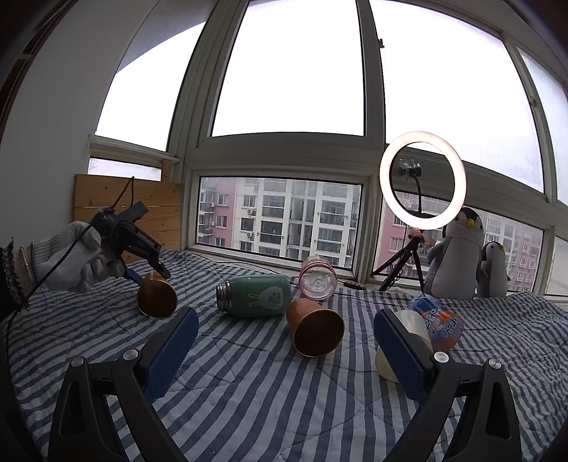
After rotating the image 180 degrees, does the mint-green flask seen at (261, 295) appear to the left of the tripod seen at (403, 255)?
no

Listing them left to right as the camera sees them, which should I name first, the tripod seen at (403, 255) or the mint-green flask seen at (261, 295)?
the mint-green flask

